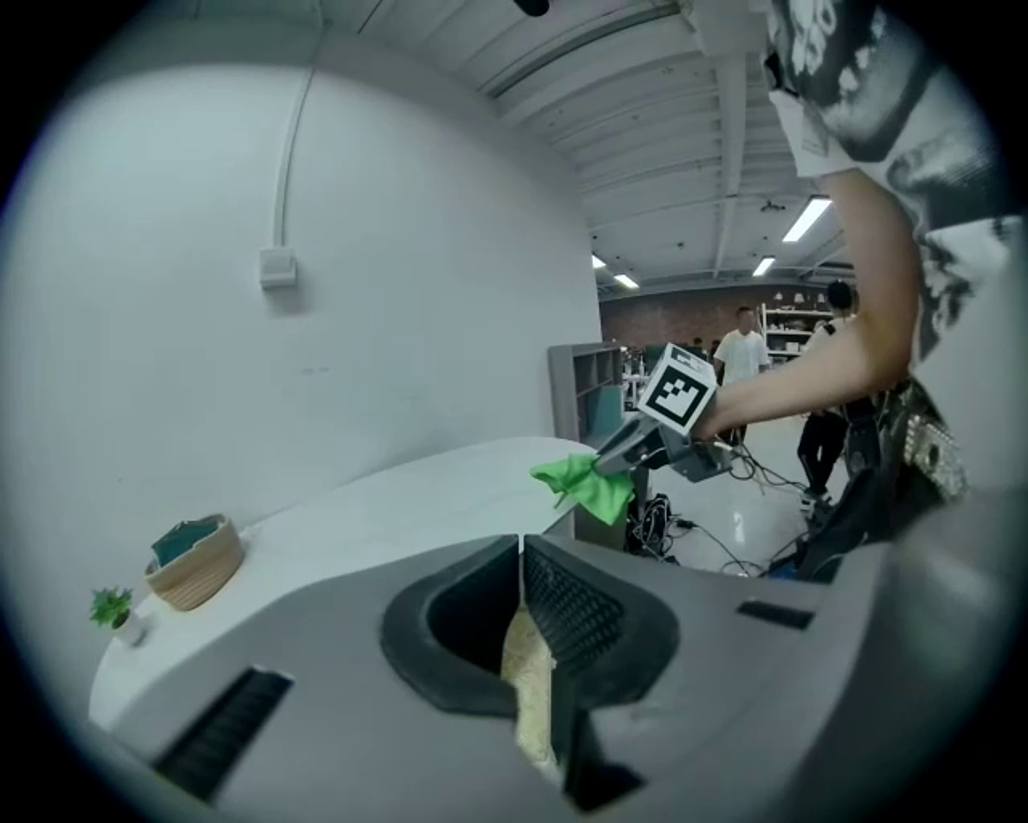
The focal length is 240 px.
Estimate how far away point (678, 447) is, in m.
0.254
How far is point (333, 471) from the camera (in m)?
0.555
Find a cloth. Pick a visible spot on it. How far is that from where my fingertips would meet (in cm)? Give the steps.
Where the fingertips would meet: pixel (531, 523), depth ~ 11.0 cm
Cloth: pixel (587, 484), depth ~ 34.1 cm
Forward = object depth - fingertip depth = 34.1 - 11.0 = 23.1 cm
Right of the fingertips ~ 9.8 cm
Down from the fingertips ~ 5.4 cm
Straight-line distance = sqrt(forward**2 + right**2 + down**2) = sqrt(23.1**2 + 9.8**2 + 5.4**2) = 25.7 cm
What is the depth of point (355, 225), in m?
0.523
